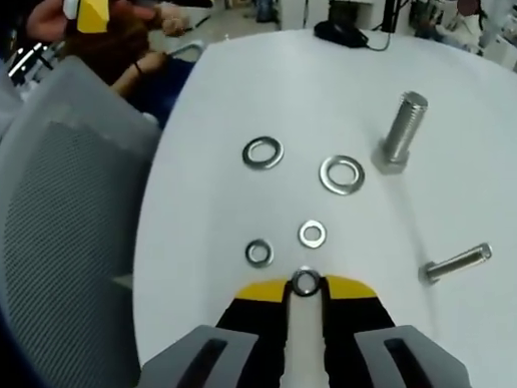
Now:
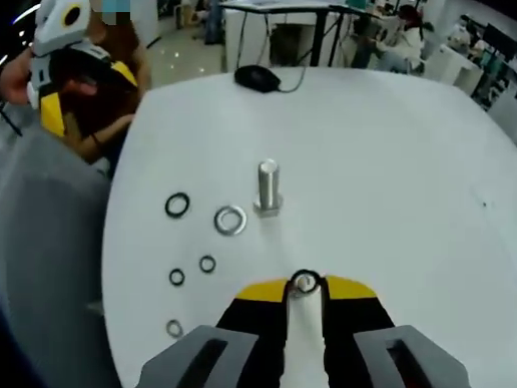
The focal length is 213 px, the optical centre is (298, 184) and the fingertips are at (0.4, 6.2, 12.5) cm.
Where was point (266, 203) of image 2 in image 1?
[392, 151]
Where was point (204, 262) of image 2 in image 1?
[306, 229]
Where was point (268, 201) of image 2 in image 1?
[395, 149]
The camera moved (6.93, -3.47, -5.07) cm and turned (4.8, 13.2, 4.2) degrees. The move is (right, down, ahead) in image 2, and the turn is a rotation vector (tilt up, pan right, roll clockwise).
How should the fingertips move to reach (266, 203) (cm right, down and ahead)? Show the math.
In image 1: (392, 151)
Lens distortion: too large to triangulate
Estimated depth ≈ 21.8 cm
Right of the camera = (x − centre x) × depth / focal length = (266 − 298) × 21.8 / 213 = -3.3 cm
Down from the camera = (y − centre y) × depth / focal length = (203 − 184) × 21.8 / 213 = 1.9 cm
Offset = (right, down, depth) − fingertips = (-3.3, 1.9, 21.8) − (0.4, 6.2, 12.5) = (-3.7, -4.3, 9.3) cm
If I closed now, would that point be between the fingertips? no
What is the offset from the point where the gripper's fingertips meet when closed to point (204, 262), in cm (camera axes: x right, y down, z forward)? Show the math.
In image 1: (306, 229)
Lens distortion: too large to triangulate
Estimated depth ≈ 19.0 cm
Right of the camera ≈ -9.4 cm
Down from the camera ≈ 7.9 cm
Offset = (right, down, depth) − fingertips = (-9.4, 7.9, 19.0) − (0.4, 6.2, 12.5) = (-9.8, 1.7, 6.5) cm
If I closed now, would that point be between the fingertips? no
